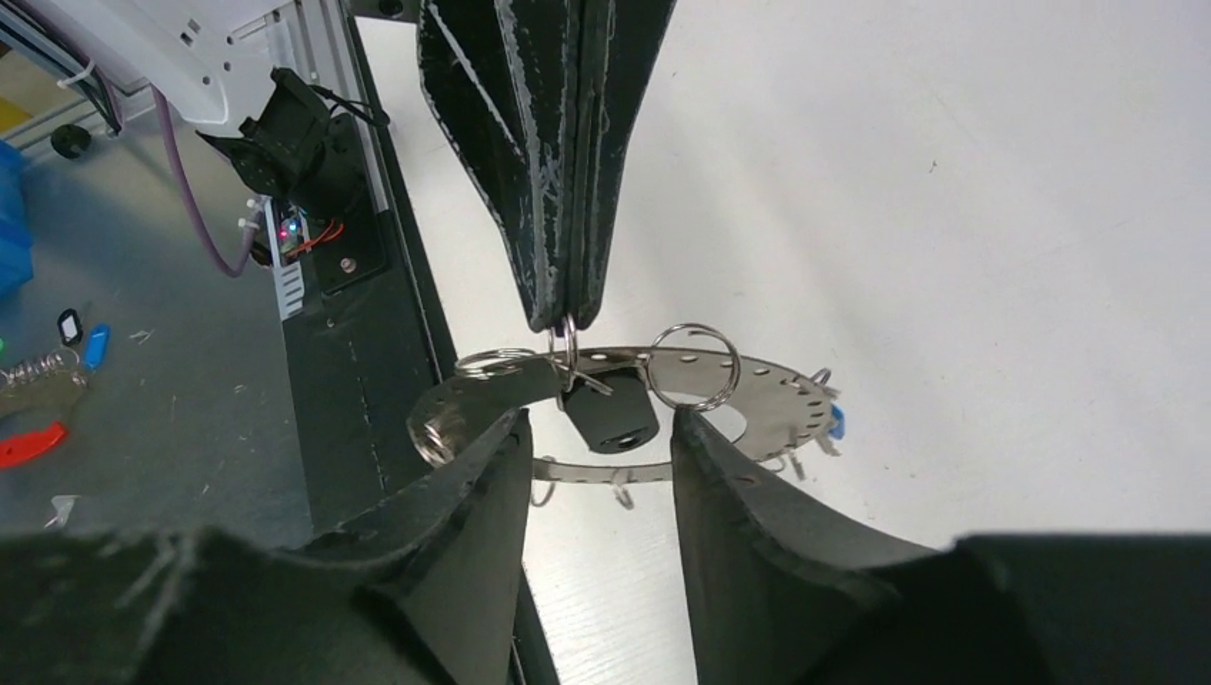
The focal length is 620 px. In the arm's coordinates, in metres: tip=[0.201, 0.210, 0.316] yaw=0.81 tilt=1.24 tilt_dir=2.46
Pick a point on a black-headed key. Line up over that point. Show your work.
Black-headed key: pixel (613, 414)
Where the gripper would land: (610, 430)
Gap right in the picture ≈ 0.001 m
Gap up in the picture ≈ 0.004 m
Picture right, in the arm's axes = (cos(yaw), sin(yaw)) = (cos(0.81), sin(0.81)) = (0.689, 0.724)
Picture up, in the arm's axes = (-sin(yaw), cos(yaw)) = (-0.724, 0.689)
Move = gap right × picture right + gap up × picture up = 0.001 × (0.689, 0.724) + 0.004 × (-0.724, 0.689) = (-0.002, 0.003) m
Target = tip + move = (0.201, 0.210) + (-0.002, 0.003) = (0.199, 0.213) m
Length of the move = √((-0.002)² + 0.003²) = 0.004 m
Lined up to begin with (within 0.02 m)? 0.004 < 0.02, so yes
